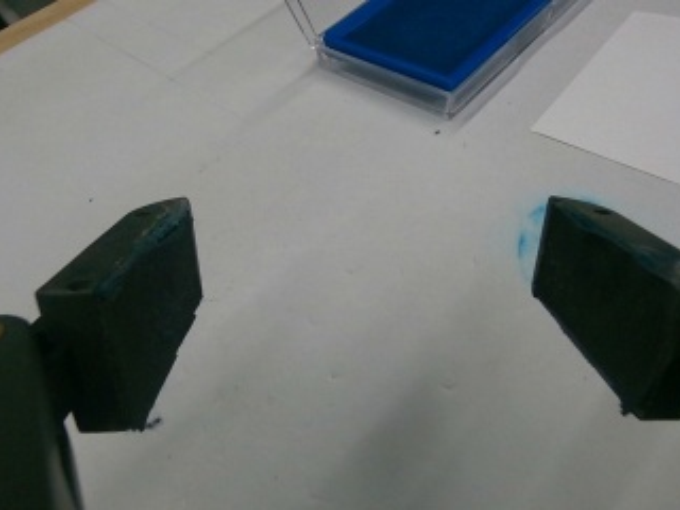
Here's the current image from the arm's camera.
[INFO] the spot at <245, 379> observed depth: 15.5 cm
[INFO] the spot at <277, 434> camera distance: 14.3 cm
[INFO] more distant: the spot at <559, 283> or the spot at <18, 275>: the spot at <18, 275>
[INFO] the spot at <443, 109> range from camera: 21.0 cm
